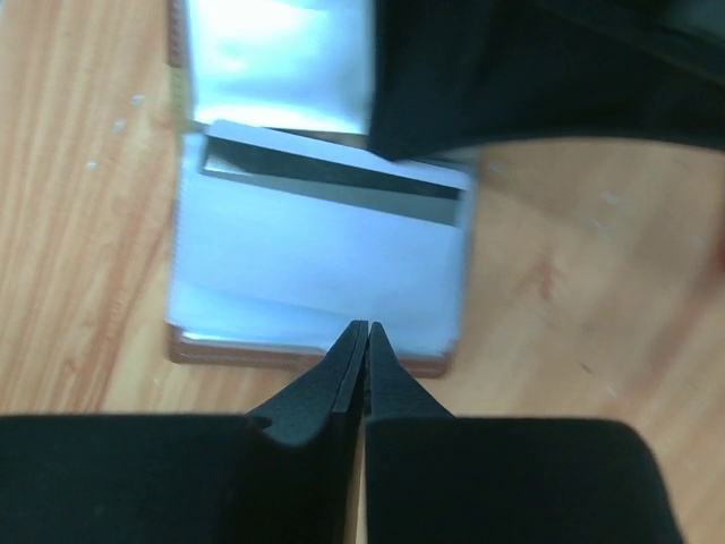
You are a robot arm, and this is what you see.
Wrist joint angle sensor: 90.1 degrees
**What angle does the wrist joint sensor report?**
The wrist joint sensor reports 90.1 degrees.

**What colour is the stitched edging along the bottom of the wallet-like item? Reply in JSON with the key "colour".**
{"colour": "brown"}

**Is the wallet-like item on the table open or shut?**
Lying open

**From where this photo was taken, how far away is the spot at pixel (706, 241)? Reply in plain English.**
From the viewpoint of this photo, the spot at pixel (706, 241) is 18.0 centimeters away.

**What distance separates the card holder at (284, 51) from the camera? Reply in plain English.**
The card holder at (284, 51) has a depth from the camera of 15.4 centimeters.

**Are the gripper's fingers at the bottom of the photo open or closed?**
The gripper is closed, with its fingertips together.

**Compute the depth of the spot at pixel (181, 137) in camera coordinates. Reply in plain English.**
The estimated depth of the spot at pixel (181, 137) from the camera is 16.7 centimeters.

